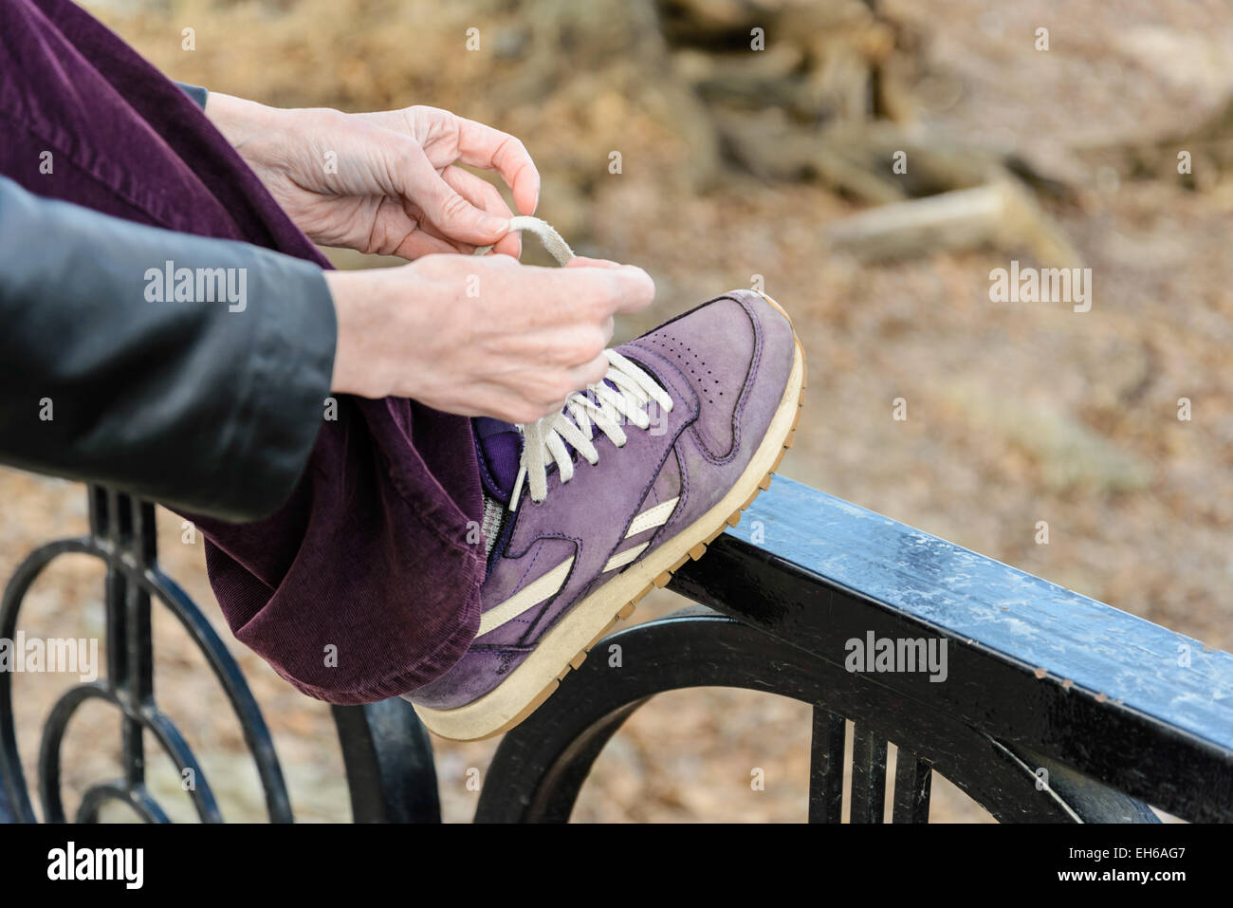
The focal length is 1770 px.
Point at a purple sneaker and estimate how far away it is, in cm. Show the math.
Position in the image: (624, 501)
Edges: (439, 731), (776, 305)
Size in the image = √((776 - 439)² + (731 - 305)²) = 543 px
Physical size ≈ 26.1 cm
Distance from the camera = focal length × physical size / size in the image = 1770 × 26.1 / 543 = 85.1 cm
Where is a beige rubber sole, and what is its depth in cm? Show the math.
Position in the image: (623, 590)
Edges: (452, 738), (804, 401)
Size in the image = √((804 - 452)² + (738 - 401)²) = 487 px
Physical size ≈ 23.4 cm
Distance from the camera = focal length × physical size / size in the image = 1770 × 23.4 / 487 = 85.0 cm
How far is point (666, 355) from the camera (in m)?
0.894
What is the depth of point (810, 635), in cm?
76.6
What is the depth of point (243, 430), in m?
0.658
